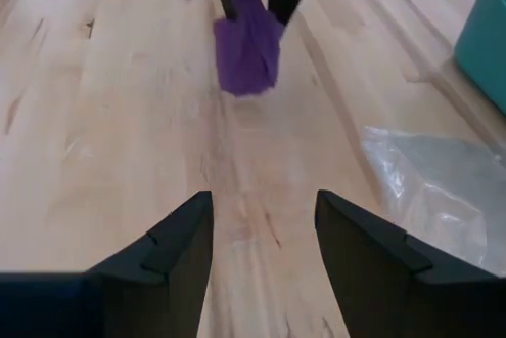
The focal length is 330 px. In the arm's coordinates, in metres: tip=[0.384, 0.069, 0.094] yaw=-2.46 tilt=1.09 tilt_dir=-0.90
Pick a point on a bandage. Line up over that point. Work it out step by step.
Bandage: pixel (247, 45)
Going straight down, the gripper lands at: (249, 302)
Error right in the picture ≈ -0.002 m
Error up in the picture ≈ 0.158 m
Picture right, in the arm's axes = (cos(yaw), sin(yaw)) = (cos(-2.46), sin(-2.46)) = (-0.777, -0.630)
Picture up, in the arm's axes = (-sin(yaw), cos(yaw)) = (0.630, -0.777)
Move = error right · picture right + error up · picture up = -0.002 · (-0.777, -0.630) + 0.158 · (0.630, -0.777) = (0.101, -0.122) m
Target = tip + move = (0.384, 0.069) + (0.101, -0.122) = (0.485, -0.053) m
Distance to move = √(0.101² + (-0.122)²) = 0.158 m
Lined up to begin with (within 0.02 m)? 0.158 ≥ 0.02, so no
